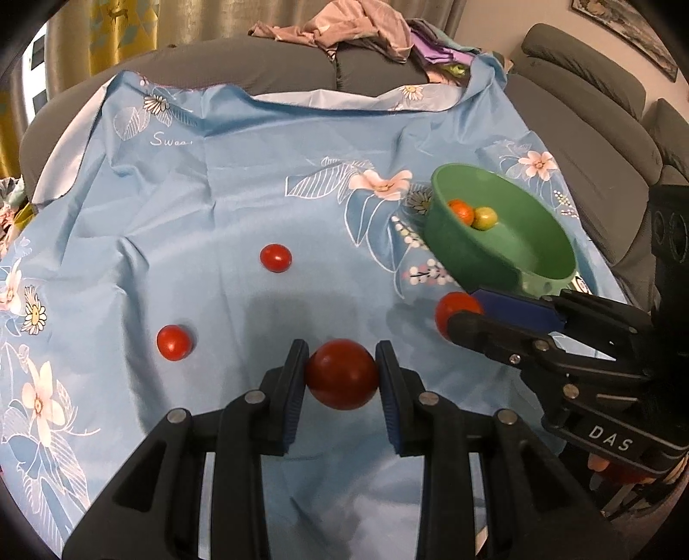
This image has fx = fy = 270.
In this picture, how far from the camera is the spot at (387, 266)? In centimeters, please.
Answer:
Roughly 26.8 centimeters from the viewpoint.
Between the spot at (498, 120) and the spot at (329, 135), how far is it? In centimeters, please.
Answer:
They're about 53.9 centimeters apart.
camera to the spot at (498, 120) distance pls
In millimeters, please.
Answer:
Maybe 572 millimeters.
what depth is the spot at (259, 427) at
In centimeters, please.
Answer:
It's roughly 6.8 centimeters from the lens.
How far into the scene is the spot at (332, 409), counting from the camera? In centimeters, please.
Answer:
The camera is 17.8 centimeters from the spot at (332, 409).
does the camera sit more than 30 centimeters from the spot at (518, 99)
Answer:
yes
